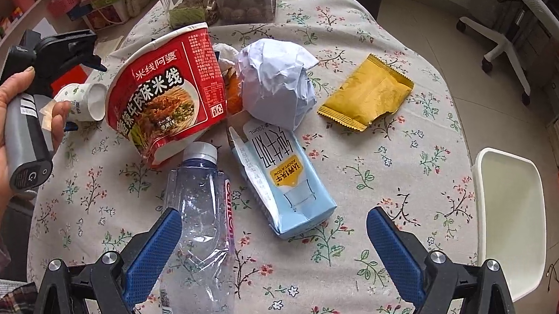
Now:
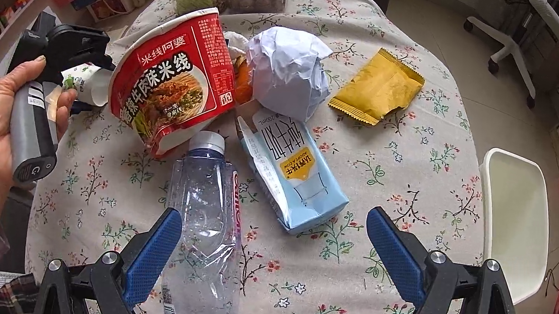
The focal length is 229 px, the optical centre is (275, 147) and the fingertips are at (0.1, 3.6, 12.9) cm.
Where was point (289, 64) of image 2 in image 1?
[275, 75]
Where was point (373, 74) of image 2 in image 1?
[361, 81]
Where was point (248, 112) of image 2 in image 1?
[238, 122]
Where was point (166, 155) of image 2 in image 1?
[162, 165]
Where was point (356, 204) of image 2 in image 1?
[346, 208]
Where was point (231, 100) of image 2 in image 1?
[222, 111]
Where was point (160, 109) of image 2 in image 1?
[154, 122]
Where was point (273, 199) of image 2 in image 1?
[264, 205]
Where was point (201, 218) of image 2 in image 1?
[196, 225]
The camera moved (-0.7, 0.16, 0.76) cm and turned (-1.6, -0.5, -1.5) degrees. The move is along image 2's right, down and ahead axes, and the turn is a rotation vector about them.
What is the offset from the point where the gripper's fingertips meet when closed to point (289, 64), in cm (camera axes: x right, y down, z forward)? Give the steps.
Same point in image 1: (275, 75)
Lens distortion: small
Without the rotation = (275, 75) rotated by (1.6, 0.5, 1.5) degrees = (279, 68)
Shift in x = 279 − 289 = -10 px
Pixels from centre = 279 − 275 = 4 px
Depth = (focal length × move right − pixels from centre × move ahead) / shift = (229 × (-0.7) − 4 × 0.76) / (-10) = (-160.3 − 3.04) / (-10) = -163.34 / (-10) = 16.3 cm
Right of the camera ≈ 1.0 cm
Down from the camera ≈ -6.2 cm
From the fingertips = (right, down, depth) − fingertips = (1.0, -6.2, 16.3) − (0.1, 3.6, 12.9) = (0.9, -9.8, 3.4) cm
Between the fingers? no
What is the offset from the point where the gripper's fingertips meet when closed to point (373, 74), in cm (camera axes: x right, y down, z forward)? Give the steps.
Same point in image 1: (361, 81)
Lens distortion: too large to triangulate
Depth ≈ 23.2 cm
Right of the camera ≈ 11.0 cm
Down from the camera ≈ -8.2 cm
From the fingertips = (right, down, depth) − fingertips = (11.0, -8.2, 23.2) − (0.1, 3.6, 12.9) = (10.9, -11.8, 10.3) cm
Between the fingers? no
